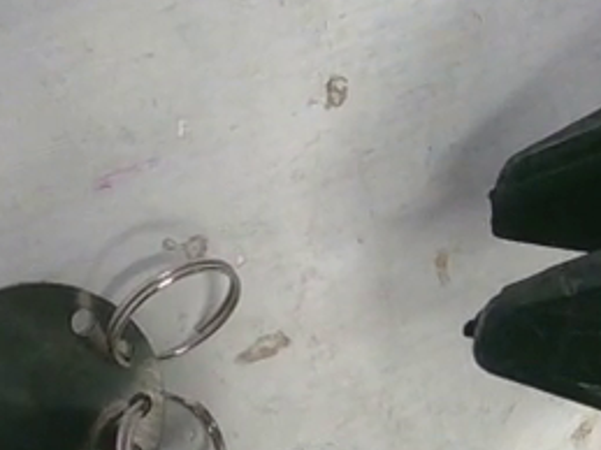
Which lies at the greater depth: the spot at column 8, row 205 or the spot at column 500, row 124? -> the spot at column 500, row 124
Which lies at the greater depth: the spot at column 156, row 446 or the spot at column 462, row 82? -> the spot at column 462, row 82
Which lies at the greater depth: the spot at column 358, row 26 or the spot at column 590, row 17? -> the spot at column 590, row 17
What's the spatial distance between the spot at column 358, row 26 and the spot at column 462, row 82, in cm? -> about 2.7 centimeters
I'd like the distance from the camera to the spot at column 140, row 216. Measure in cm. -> about 15.5 centimeters
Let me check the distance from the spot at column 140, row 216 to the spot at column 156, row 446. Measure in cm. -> about 3.9 centimeters
